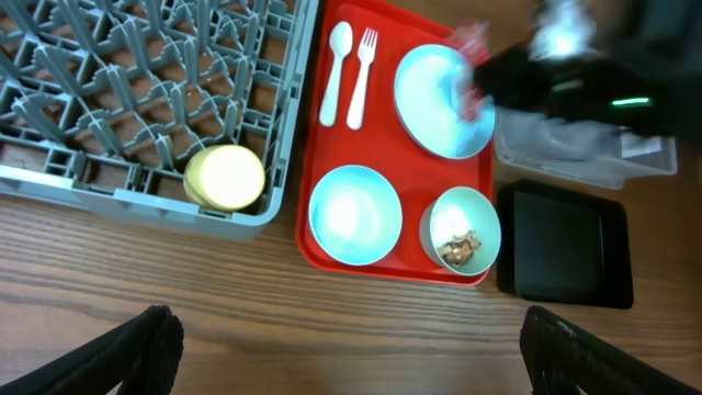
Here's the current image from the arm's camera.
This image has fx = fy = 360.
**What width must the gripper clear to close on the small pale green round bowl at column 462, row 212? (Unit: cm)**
Around 11.5 centimeters across.

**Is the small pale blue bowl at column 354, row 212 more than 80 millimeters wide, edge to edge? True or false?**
True.

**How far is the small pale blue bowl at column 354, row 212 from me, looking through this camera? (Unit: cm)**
The depth is 46.7 centimeters.

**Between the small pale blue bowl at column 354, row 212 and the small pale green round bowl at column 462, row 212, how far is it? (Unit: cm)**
They're about 16.8 centimeters apart.

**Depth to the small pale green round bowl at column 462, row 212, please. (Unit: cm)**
Approximately 52.2 centimeters.

